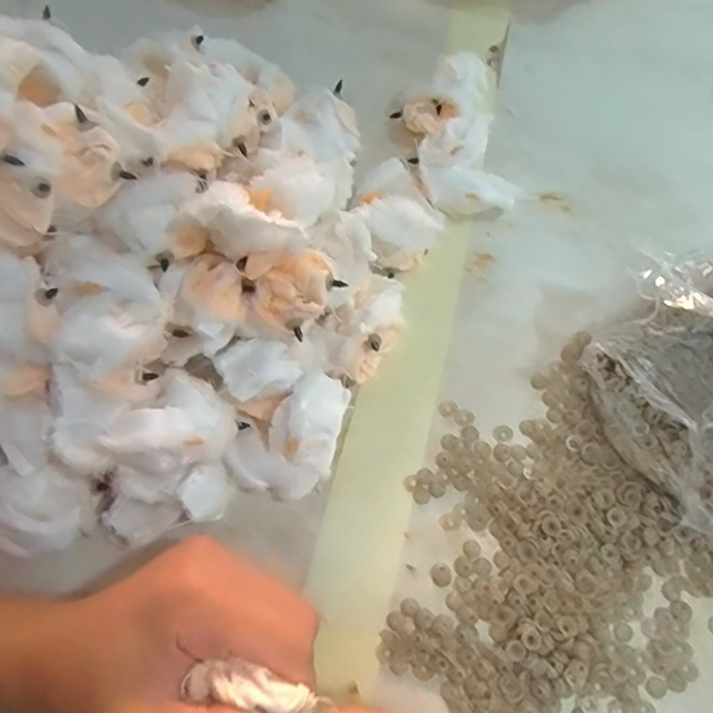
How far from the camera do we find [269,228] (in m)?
0.262

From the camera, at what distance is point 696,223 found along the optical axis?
358 millimetres

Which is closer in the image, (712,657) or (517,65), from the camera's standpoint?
(712,657)

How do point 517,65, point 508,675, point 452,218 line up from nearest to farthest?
1. point 508,675
2. point 452,218
3. point 517,65

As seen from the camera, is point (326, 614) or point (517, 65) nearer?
point (326, 614)

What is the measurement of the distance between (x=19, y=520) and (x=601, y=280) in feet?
1.123

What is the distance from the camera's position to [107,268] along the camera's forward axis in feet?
0.904

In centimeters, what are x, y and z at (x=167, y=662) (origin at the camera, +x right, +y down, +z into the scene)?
(-6.8, 11.0, 20.4)

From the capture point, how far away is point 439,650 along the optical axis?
0.894 ft

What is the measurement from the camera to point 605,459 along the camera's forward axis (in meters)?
0.301

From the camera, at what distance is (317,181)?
0.276m

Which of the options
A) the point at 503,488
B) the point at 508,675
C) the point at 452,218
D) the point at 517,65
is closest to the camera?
the point at 508,675

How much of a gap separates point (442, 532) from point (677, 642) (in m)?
0.119

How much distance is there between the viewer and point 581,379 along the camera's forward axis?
0.319 meters

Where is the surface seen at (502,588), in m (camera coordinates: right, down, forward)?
(0.072, 0.114, 0.281)

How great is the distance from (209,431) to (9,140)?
15.6 cm

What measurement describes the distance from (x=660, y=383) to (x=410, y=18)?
31.8cm

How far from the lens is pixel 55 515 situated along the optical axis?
0.915 feet

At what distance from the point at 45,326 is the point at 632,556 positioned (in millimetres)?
304

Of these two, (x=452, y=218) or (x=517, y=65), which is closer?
(x=452, y=218)

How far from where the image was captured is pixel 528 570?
0.922 ft

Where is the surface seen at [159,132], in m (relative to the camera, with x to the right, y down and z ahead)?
(-0.095, -0.109, 0.277)

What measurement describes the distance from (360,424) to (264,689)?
14.3 cm
